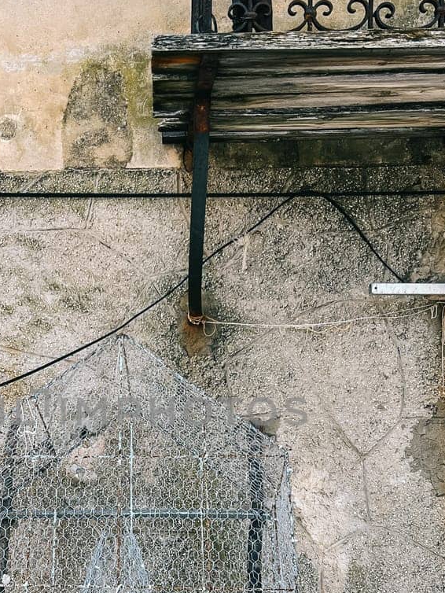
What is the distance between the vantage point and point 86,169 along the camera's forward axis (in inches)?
160

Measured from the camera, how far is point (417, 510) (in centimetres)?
411

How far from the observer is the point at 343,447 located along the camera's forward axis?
4097 mm

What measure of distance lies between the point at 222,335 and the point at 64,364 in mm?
721

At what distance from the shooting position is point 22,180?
4.03 metres

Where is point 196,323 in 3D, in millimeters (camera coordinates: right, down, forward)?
(-115, 122, 4017)

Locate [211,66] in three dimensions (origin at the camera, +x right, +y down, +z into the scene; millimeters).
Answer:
(-47, -773, 3201)

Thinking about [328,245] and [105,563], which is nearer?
[105,563]

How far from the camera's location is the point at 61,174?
4054mm

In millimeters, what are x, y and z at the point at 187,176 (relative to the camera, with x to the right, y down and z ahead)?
(-162, -526, 4114)

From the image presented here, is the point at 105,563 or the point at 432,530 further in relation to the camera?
the point at 432,530

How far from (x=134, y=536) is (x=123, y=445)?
74 cm

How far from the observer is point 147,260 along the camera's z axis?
407cm

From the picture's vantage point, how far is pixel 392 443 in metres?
4.13

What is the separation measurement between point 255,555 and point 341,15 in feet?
7.80

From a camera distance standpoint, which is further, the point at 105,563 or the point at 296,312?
the point at 296,312

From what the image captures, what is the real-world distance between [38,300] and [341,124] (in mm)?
1491

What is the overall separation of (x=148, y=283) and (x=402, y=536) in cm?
162

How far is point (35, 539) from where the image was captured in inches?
151

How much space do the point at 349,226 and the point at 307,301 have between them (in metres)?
0.38

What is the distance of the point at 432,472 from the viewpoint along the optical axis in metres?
4.13
